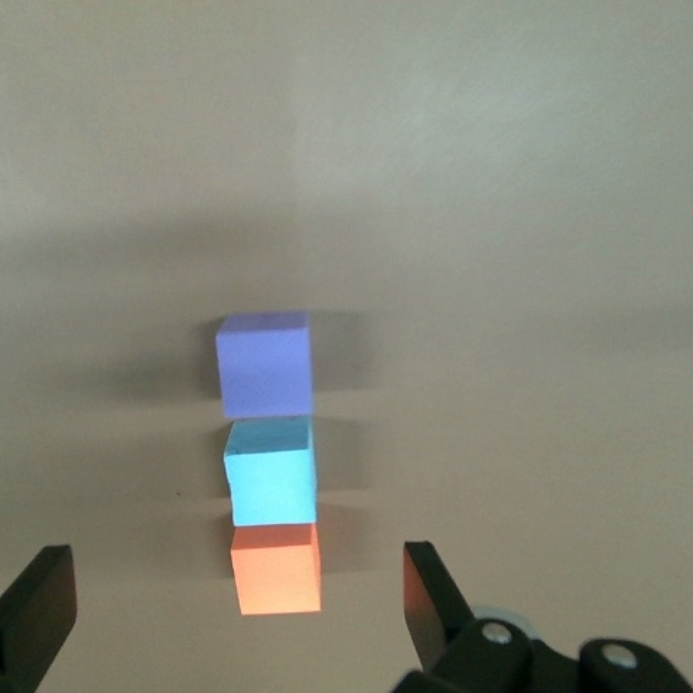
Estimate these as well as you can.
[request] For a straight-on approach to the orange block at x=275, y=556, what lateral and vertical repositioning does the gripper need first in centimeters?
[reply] 1.2 centimetres right, 12.7 centimetres down
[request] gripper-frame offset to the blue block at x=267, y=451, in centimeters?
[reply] 0.7 centimetres right, 4.1 centimetres down, 23.4 centimetres forward
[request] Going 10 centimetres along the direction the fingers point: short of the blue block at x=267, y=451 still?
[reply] yes
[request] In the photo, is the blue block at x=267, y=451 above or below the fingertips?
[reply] above
